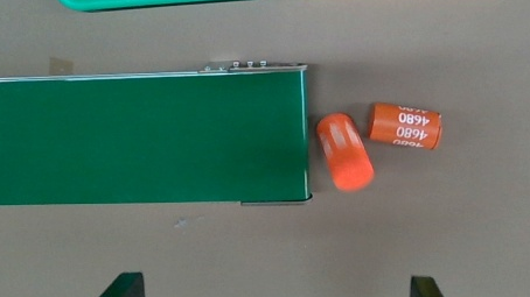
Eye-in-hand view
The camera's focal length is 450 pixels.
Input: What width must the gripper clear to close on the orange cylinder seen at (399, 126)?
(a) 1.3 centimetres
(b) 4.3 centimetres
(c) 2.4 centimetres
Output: b
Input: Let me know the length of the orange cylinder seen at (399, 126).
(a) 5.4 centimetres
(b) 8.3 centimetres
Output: b
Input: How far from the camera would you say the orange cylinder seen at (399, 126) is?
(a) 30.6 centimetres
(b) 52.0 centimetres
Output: b
